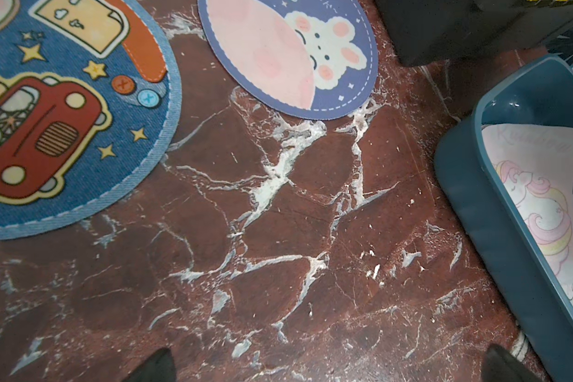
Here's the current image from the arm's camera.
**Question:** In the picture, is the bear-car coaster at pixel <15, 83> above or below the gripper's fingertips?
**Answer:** In the picture, the bear-car coaster at pixel <15, 83> is above the gripper's fingertips.

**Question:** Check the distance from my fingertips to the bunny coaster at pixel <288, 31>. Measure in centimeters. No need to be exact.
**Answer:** Distance is 26 cm.

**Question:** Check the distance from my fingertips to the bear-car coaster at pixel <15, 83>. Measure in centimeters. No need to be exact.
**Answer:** Distance is 23 cm.

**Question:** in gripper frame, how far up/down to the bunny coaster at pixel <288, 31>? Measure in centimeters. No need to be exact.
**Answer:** Shift 7 cm up.

